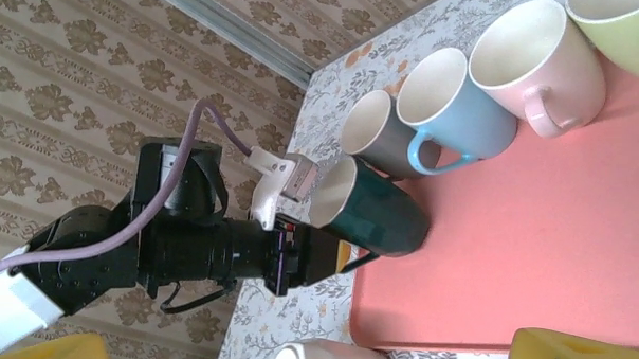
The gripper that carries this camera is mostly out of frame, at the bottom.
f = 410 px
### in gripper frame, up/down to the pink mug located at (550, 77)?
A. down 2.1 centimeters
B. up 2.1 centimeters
B

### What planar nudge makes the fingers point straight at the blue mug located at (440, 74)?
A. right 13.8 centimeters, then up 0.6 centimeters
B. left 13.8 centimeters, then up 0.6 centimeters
A

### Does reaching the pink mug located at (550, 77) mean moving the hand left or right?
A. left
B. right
B

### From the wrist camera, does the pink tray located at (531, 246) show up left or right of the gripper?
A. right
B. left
A

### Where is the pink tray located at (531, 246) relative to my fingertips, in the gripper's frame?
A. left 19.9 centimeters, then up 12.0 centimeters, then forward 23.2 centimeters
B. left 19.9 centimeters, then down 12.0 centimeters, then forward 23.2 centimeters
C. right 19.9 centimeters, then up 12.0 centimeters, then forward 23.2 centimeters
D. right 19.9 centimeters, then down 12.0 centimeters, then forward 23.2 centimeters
D

